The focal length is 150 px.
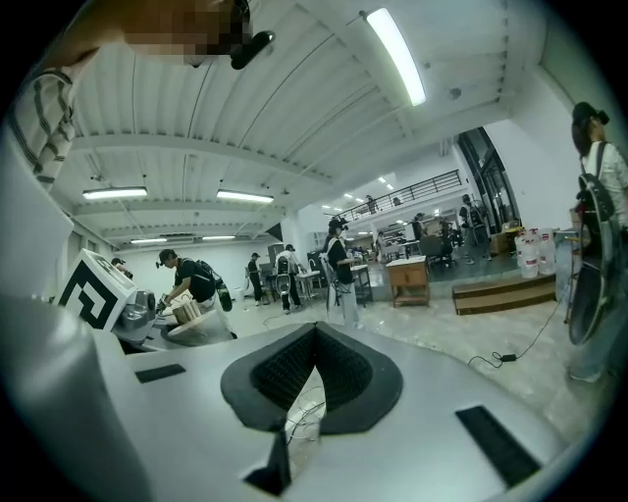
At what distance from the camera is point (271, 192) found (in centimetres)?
327.6

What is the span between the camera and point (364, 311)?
7.927ft

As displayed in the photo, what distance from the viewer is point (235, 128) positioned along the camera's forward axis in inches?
55.31

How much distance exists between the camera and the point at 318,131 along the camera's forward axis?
178.9cm

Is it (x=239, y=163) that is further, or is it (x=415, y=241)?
(x=415, y=241)

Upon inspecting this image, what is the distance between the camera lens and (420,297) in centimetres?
208.1

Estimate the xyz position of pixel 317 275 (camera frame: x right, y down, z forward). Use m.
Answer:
(0.055, 0.602, 3.605)

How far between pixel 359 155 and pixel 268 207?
9.080ft

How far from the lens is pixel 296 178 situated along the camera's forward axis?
291.2 centimetres

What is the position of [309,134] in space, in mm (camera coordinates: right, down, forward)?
(-80, -1666, 1822)

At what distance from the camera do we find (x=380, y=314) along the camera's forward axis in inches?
85.14

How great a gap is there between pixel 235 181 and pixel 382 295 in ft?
11.804

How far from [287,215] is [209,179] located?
94.78 inches

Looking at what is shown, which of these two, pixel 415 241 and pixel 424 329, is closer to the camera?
pixel 424 329

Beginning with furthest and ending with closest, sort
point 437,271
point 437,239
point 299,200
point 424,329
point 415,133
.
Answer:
point 299,200 > point 437,271 > point 437,239 > point 415,133 > point 424,329

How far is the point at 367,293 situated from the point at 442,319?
1467 mm

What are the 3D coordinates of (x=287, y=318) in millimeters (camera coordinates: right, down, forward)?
(-545, 1359, 2805)

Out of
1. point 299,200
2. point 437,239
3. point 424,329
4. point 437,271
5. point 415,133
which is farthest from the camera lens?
point 299,200

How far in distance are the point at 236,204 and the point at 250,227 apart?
1.745m

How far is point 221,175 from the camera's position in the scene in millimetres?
2190

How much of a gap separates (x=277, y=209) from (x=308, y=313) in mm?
3023

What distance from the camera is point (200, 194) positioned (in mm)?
2540

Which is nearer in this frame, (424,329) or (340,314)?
(424,329)
